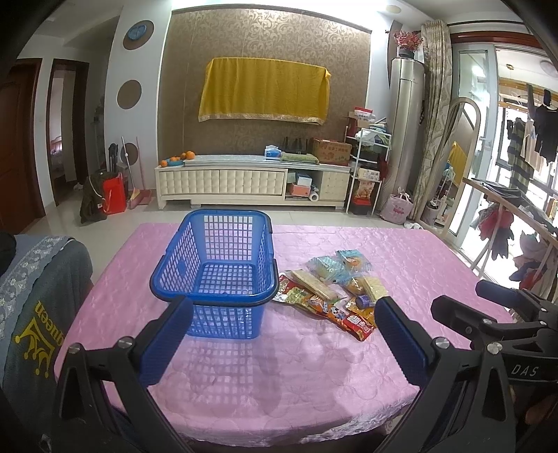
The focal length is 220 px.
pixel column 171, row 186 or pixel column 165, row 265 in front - pixel column 165, row 265
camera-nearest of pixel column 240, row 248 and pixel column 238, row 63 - pixel column 240, row 248
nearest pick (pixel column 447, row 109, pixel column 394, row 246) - pixel column 394, row 246
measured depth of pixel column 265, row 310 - 0.37 m
